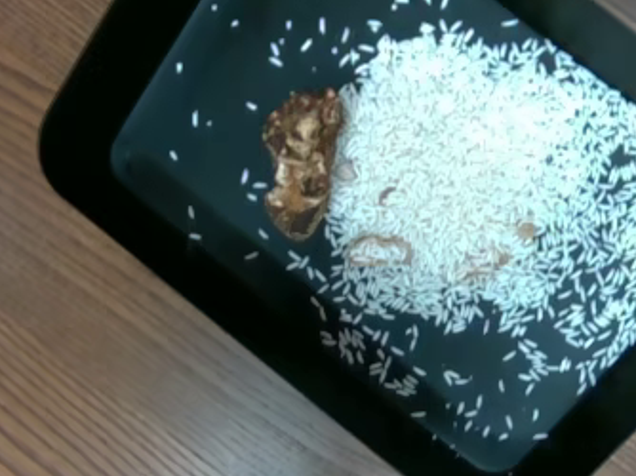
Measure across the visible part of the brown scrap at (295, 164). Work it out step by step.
True span: about 5.9 cm
Endpoints: (283, 230), (309, 91)
Apparent span = sqrt((309 - 283)^2 + (230 - 91)^2) = 141 px
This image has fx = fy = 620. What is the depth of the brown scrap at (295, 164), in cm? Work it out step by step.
Depth = focal length * true span / apparent span = 620 * 5.9 / 141 = 25.9 cm
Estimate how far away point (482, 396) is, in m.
0.286
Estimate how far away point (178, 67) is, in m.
0.284
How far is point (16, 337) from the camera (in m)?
0.330
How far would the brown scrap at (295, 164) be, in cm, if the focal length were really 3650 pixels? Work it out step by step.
Depth = focal length * true span / apparent span = 3650 * 5.9 / 141 = 152.7 cm
